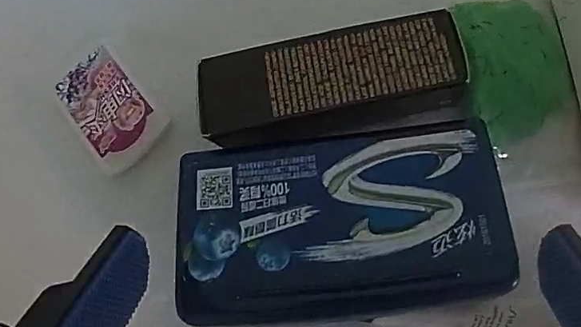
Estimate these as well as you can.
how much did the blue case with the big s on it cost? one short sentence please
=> i can't tell what it cost from the photo.
The long black box at 332,77 width (centimeters)? Return JSON.
=> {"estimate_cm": 3.0}
How far back from the lens is the dark blue gum tin at 341,220 (centimeters)? Return JSON.
=> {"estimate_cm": 12.7}
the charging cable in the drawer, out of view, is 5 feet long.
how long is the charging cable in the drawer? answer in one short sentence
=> the charging cable is 5 feet long.
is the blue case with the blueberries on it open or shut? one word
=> shut
What is the true 3D distance from the long black box at 332,77 to the dark blue gum tin at 341,220 (centimeters)? Return JSON.
=> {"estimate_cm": 4.0}
Need to know how long the long black box at 332,77 is before moving on. Report lengths in centimeters. Return JSON.
=> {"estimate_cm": 7.8}
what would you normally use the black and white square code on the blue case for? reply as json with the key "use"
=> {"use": "scanning with a phone"}
